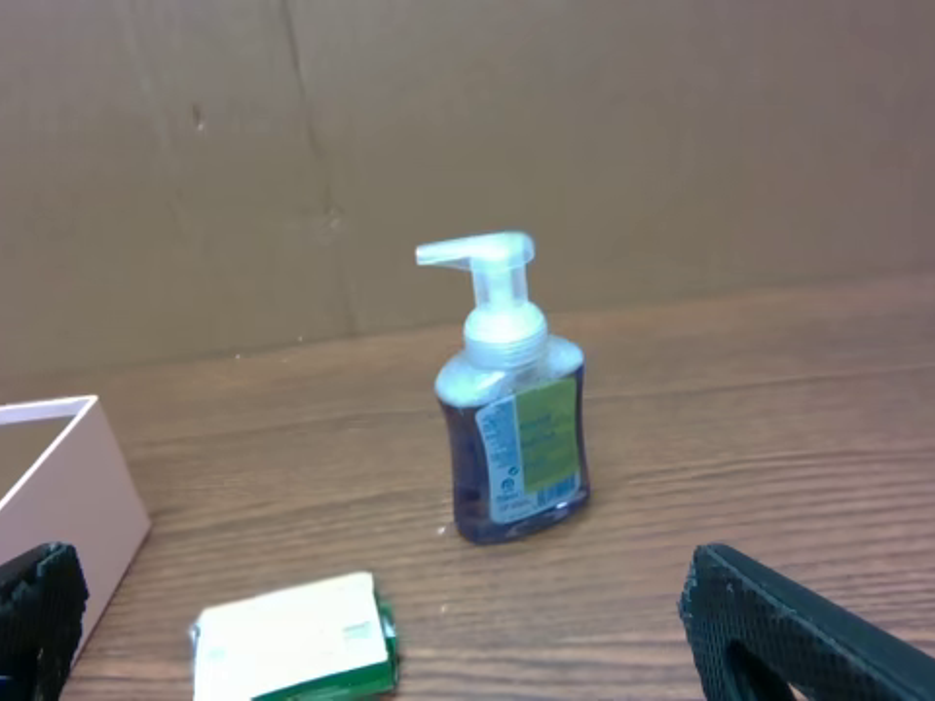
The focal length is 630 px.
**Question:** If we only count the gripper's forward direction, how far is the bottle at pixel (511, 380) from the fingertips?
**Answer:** 21.0cm.

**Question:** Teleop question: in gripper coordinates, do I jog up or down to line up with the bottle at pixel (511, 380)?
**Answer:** Down.

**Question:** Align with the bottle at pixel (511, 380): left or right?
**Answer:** Right.

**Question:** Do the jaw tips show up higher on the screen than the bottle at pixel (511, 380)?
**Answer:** No.

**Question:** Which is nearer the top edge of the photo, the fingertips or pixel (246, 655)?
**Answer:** The fingertips.

